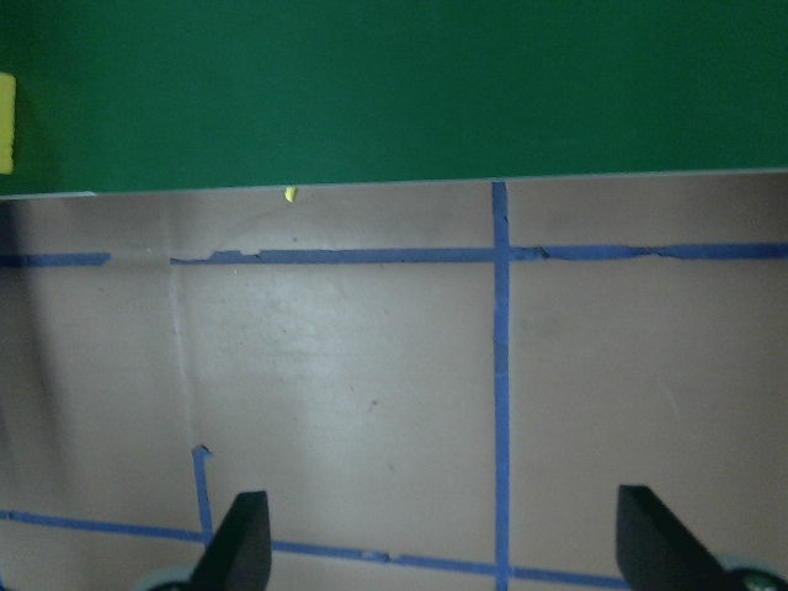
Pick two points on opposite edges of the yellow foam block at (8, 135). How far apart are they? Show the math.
Real size ≈ 6.1 cm
Edges: (8, 74), (8, 174)
Size in the image = 174 - 74 = 100 px
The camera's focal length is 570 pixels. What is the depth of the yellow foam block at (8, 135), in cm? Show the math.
Distance = focal length * real size / size in the image = 570 * 6.1 / 100 = 34.8 cm
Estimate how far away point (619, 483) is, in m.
0.388
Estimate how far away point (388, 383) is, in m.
0.416
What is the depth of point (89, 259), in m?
0.458
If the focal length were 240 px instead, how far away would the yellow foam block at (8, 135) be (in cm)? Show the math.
Distance = focal length * real size / size in the image = 240 * 6.1 / 100 = 14.6 cm
